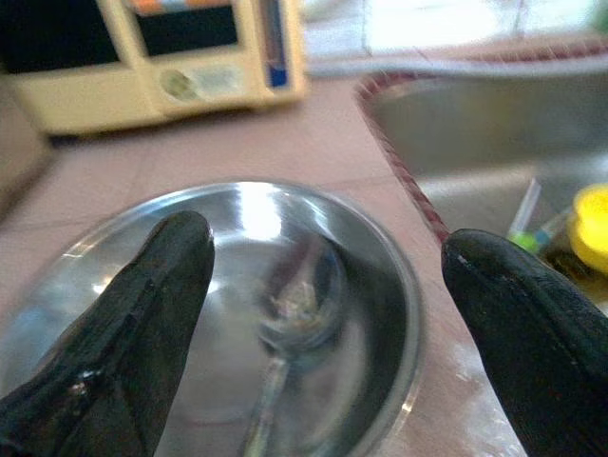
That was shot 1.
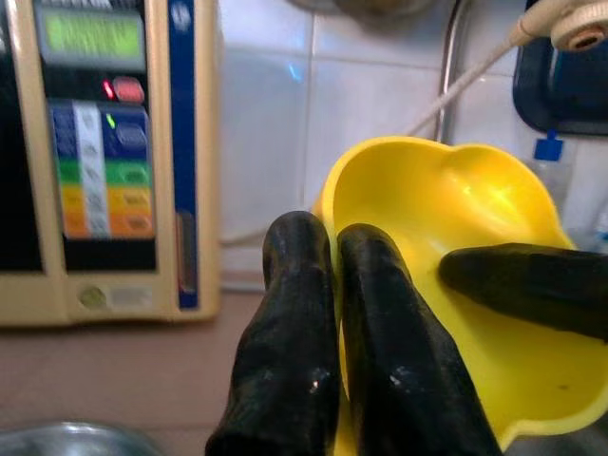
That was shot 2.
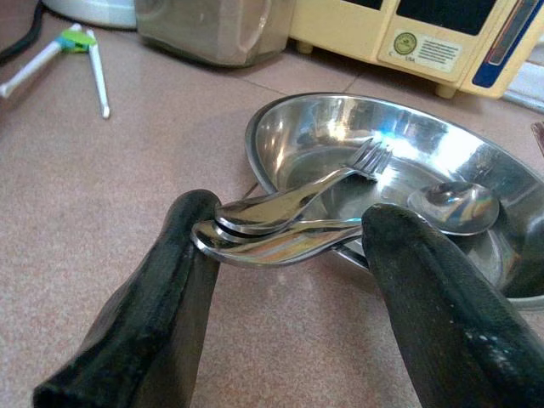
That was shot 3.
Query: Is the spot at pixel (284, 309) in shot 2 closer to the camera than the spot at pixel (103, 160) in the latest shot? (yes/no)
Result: Yes
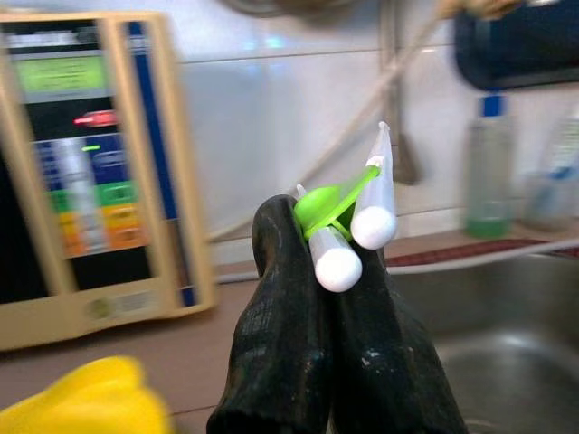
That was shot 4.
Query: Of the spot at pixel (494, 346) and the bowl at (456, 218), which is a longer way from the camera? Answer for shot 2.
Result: The bowl at (456, 218)
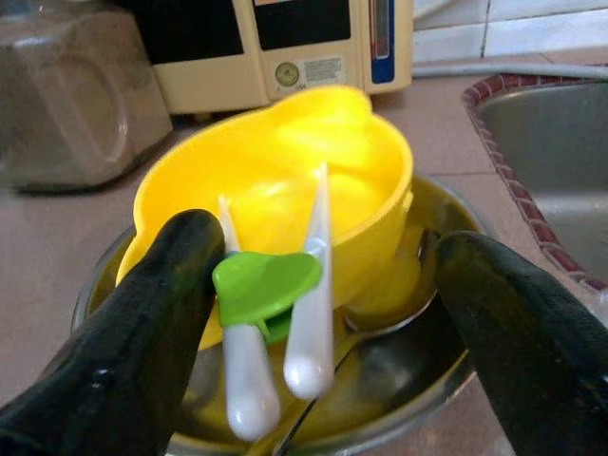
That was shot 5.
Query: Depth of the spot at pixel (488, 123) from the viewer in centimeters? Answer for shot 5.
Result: Around 37.0 cm
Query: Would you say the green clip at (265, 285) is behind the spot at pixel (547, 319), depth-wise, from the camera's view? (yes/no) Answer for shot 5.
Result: Yes
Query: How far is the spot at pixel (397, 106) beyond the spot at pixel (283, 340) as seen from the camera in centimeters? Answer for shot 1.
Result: Around 22.8 cm
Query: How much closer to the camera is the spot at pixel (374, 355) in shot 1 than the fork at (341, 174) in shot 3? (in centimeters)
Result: 4.1 cm
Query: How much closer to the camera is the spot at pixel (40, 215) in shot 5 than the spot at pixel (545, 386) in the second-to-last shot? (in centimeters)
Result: 16.9 cm
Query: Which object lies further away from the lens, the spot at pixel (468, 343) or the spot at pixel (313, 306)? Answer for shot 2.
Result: The spot at pixel (468, 343)
